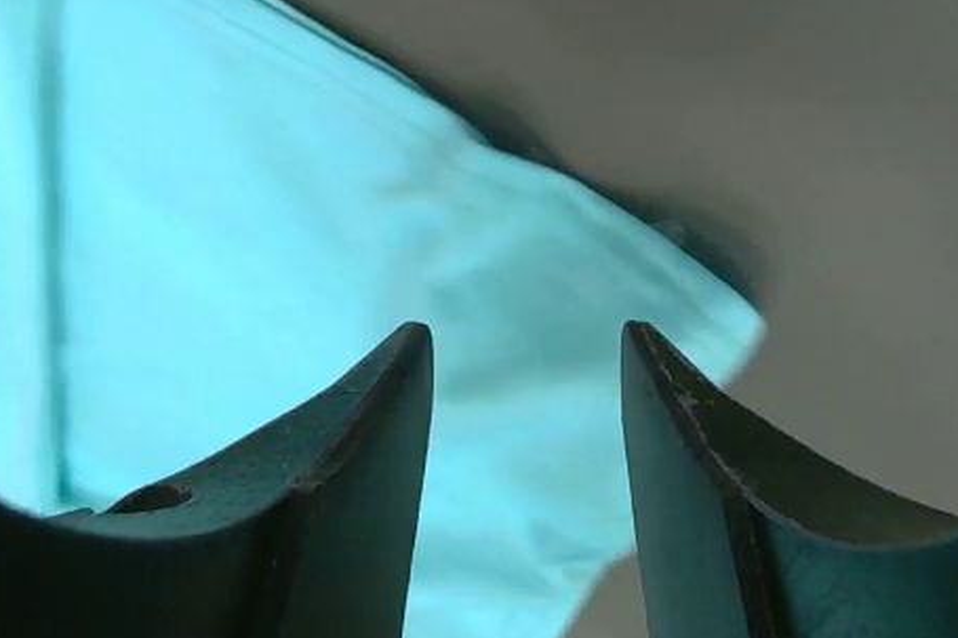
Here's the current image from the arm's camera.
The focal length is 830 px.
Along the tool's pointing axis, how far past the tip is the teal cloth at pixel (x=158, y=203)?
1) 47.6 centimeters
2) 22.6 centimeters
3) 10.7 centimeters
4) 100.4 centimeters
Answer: 3) 10.7 centimeters
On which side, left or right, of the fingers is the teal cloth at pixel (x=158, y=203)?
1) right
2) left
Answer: 2) left
